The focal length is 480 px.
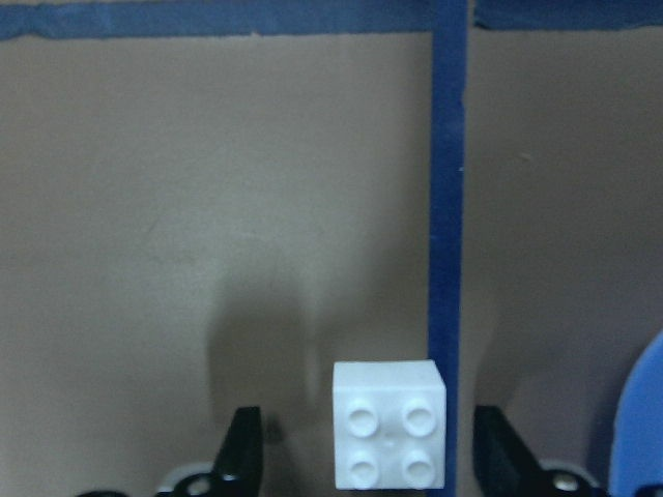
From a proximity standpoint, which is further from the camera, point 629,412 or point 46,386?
point 46,386

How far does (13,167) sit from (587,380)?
19.5cm

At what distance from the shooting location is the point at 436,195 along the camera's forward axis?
0.491ft

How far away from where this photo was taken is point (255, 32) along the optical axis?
14.1cm

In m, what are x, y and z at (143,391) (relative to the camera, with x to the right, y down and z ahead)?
(-0.064, 0.047, 0.161)

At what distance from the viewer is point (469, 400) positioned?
0.16 metres

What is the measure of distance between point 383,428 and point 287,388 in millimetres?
36

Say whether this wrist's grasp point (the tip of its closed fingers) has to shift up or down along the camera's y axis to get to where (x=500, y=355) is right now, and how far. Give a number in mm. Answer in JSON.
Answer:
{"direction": "up", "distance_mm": 23}

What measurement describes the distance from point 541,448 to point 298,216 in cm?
11.3

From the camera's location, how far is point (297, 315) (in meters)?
0.16

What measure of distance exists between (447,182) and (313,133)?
0.04 metres

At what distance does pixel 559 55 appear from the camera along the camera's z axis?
14.3cm

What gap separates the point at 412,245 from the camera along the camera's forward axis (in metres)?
0.15

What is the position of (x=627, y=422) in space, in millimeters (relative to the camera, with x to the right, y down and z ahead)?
(78, 46, 127)

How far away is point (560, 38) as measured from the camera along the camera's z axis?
14.2 cm

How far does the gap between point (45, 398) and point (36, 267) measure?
45 mm

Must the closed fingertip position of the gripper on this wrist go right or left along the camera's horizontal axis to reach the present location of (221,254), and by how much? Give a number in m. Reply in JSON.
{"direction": "left", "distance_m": 0.048}

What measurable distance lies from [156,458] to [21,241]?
8.5 cm

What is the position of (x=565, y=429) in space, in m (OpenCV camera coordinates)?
(0.077, 0.060, 0.160)

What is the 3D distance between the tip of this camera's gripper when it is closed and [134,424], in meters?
0.08

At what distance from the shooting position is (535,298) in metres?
0.15

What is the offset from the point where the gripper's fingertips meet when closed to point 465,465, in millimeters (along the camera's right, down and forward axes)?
(33, 17, 6)

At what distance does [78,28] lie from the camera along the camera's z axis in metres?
0.14

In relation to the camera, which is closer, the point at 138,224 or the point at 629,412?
the point at 629,412

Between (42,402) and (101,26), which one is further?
(42,402)
